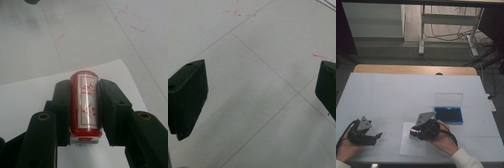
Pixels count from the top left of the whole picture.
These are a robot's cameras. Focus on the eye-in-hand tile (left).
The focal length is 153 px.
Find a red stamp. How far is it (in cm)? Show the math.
Location: (85, 105)
Endpoints: (86, 71), (86, 142)
Size in the image = 142 - 71 = 71 px
Actual size ≈ 4.6 cm
Depth = focal length × actual size / size in the image = 153 × 4.6 / 71 = 9.9 cm
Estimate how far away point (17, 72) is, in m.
0.17
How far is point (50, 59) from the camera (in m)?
0.18
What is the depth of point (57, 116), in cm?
7.6
